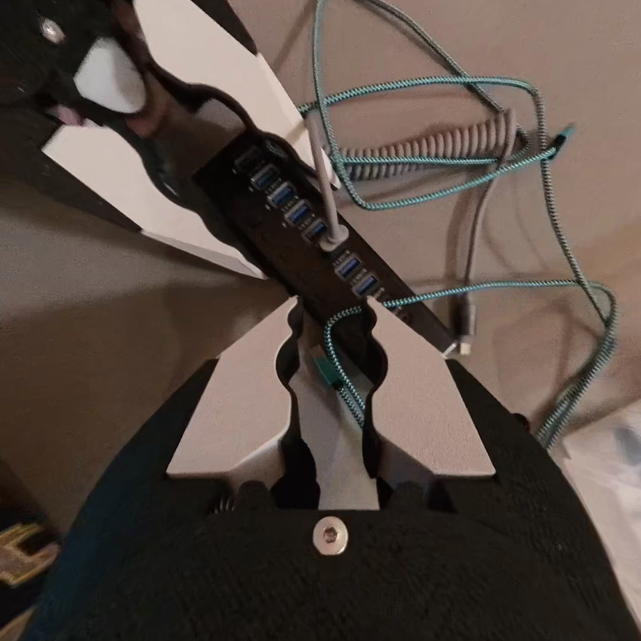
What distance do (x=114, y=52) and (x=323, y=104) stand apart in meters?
0.107

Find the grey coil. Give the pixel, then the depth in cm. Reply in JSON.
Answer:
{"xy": [421, 149], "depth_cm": 18.1}

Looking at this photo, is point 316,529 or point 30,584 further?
point 30,584

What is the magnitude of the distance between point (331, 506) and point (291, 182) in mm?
188

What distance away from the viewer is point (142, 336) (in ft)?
0.616

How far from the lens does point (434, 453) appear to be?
6.5 cm

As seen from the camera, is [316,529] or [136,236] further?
[136,236]

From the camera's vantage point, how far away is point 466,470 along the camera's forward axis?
0.062 meters

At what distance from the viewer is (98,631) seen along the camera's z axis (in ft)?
0.136

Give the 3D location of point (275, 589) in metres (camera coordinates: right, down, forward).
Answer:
(-0.006, 0.040, 0.044)

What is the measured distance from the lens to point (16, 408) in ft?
0.612

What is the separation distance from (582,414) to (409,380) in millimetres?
168

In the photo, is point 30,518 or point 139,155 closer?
point 139,155

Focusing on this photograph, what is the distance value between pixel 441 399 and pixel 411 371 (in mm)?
12

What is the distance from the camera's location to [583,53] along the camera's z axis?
192mm

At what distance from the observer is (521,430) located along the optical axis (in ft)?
0.227

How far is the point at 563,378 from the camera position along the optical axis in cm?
17.8

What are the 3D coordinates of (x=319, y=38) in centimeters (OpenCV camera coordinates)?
(0.0, -18.0, 19.8)

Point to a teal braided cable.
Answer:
(329, 340)

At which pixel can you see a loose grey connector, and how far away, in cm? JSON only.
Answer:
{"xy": [464, 328], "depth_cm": 17.6}
